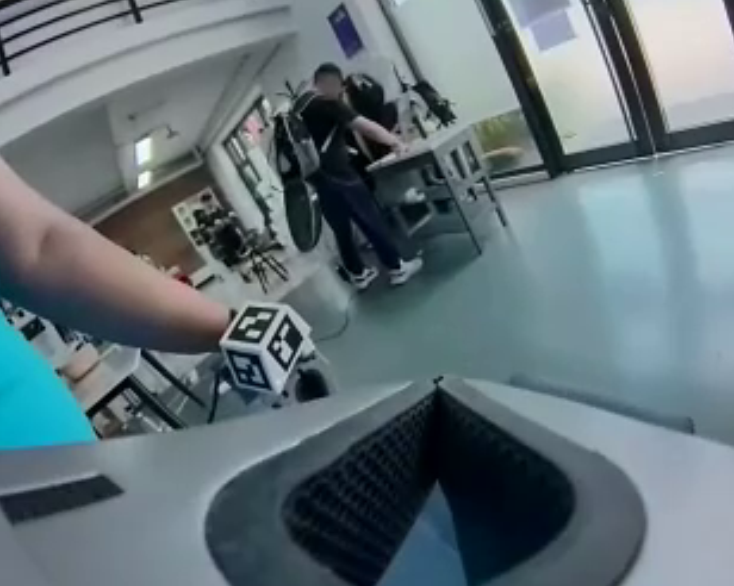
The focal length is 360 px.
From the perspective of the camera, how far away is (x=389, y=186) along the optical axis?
240.6 cm

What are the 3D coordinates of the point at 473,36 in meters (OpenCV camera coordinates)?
(0.704, -1.818, 2.054)

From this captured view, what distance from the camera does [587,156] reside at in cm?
206.2

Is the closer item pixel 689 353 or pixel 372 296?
pixel 689 353

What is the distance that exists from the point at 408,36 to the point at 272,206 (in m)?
3.610

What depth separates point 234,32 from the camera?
267.2cm

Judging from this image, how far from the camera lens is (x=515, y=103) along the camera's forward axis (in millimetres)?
2192

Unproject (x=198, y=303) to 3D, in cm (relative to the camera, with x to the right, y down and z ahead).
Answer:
(-21.7, 2.0, 47.1)

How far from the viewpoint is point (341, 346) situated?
7.035 feet

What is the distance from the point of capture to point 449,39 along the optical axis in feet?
7.229

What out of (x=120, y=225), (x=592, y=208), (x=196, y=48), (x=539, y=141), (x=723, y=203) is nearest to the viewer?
(x=723, y=203)

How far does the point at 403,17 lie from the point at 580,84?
5.114 feet

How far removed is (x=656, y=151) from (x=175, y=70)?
3.778m

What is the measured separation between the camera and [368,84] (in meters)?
2.536

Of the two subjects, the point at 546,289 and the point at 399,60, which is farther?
the point at 399,60

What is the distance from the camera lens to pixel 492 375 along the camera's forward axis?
133.2 cm

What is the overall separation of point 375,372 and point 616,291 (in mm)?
1140

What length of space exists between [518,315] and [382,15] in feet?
8.438

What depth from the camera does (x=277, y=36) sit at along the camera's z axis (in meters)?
2.899

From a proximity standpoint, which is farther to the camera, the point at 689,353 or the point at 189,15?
the point at 189,15

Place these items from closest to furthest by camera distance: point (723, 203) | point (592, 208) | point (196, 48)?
1. point (723, 203)
2. point (592, 208)
3. point (196, 48)

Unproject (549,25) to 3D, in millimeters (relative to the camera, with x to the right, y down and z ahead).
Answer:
(1102, -1659, 1634)

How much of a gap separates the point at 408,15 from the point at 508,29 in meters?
0.915
